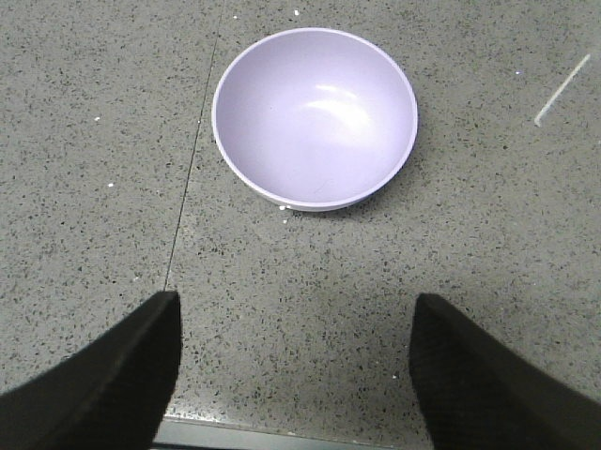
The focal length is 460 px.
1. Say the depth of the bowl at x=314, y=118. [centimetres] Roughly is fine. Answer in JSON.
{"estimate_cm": 35}
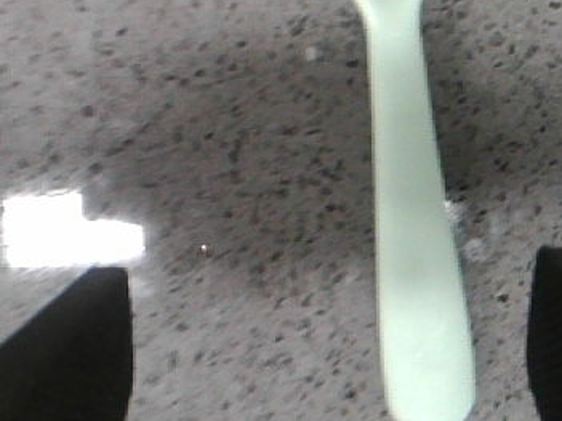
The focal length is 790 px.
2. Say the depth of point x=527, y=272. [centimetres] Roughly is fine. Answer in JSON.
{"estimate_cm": 20}
